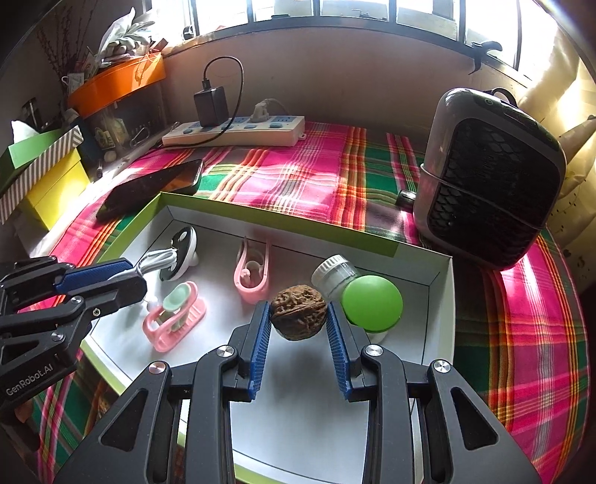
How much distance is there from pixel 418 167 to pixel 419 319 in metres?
0.224

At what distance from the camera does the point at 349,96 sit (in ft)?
1.168

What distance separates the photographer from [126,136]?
14.30 inches

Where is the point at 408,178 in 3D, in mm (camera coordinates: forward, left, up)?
(245, -136, 86)

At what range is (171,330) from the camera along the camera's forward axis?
0.127 metres

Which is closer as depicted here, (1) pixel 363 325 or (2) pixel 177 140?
(1) pixel 363 325

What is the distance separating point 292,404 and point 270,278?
0.086 metres

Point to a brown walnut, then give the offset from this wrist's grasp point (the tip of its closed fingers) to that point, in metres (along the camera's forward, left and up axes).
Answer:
(298, 311), offset (-0.023, 0.000, 0.007)

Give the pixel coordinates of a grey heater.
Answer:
(492, 179)

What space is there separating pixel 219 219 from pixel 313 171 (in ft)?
0.428

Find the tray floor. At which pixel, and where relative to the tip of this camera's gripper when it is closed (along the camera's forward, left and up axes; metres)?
(306, 410), offset (-0.026, -0.004, -0.051)

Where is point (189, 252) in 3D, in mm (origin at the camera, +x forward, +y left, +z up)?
(149, 75, -2)

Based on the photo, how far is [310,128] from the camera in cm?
35.2

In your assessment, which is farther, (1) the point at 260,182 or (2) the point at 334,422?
(1) the point at 260,182

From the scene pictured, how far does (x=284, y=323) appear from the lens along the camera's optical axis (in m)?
0.107

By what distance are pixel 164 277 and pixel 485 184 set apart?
0.236 metres

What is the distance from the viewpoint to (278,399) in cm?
10.8

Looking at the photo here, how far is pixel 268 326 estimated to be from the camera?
110 mm

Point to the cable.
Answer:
[157,261]

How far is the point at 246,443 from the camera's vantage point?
0.295 ft

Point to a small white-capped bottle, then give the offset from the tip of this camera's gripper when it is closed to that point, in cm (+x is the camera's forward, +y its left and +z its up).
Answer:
(332, 274), offset (-0.1, -1.9, 2.3)

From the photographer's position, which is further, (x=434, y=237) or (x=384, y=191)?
(x=384, y=191)
